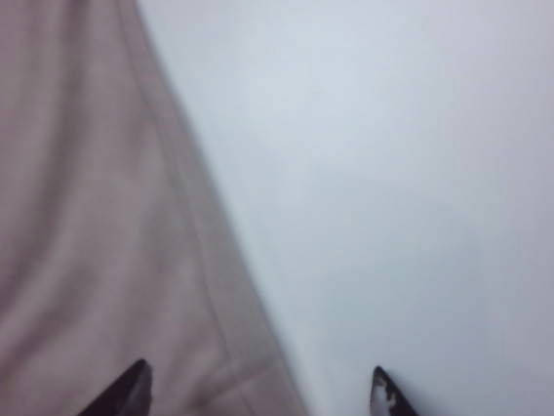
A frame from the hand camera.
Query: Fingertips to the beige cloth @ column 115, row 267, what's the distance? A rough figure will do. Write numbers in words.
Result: Three inches.
